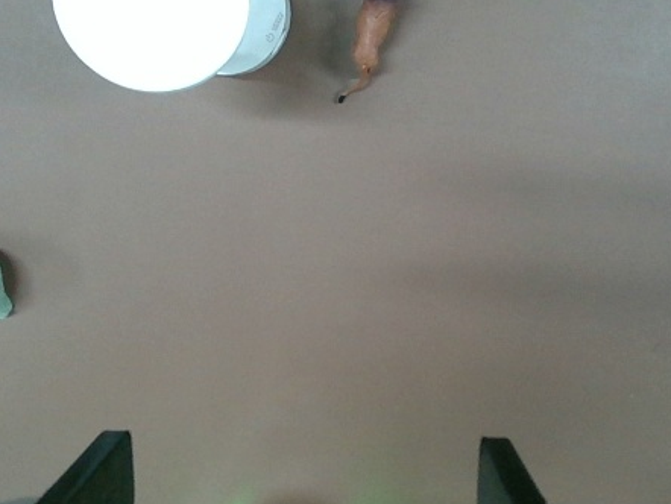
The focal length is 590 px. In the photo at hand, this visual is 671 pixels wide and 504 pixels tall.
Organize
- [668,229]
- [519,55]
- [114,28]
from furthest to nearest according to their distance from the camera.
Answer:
1. [668,229]
2. [519,55]
3. [114,28]

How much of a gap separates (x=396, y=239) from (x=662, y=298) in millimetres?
302

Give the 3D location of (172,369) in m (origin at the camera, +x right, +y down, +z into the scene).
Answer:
(-0.189, 0.136, 0.683)

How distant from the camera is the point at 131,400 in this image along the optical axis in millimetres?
696

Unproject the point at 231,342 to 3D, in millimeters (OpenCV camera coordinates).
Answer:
(-118, 102, 670)

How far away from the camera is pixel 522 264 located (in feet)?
2.079

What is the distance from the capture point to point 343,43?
0.573 meters

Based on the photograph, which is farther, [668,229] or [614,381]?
[614,381]

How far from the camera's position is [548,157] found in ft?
1.966

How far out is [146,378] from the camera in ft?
2.254

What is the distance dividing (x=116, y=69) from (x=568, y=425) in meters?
0.616

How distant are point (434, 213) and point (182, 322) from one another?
12.00 inches

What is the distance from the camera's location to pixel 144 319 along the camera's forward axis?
2.182ft

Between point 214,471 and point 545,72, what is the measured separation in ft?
1.934

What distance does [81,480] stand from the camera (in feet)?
0.410

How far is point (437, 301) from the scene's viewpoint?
2.128 ft

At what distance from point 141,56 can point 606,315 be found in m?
0.544

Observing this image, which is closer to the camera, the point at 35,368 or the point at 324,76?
the point at 324,76

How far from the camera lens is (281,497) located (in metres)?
0.731

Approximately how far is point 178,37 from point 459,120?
1.051ft

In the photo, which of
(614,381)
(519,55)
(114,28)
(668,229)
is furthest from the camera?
(614,381)

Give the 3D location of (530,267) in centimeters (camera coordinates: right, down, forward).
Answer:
(21.1, 1.7, 63.5)
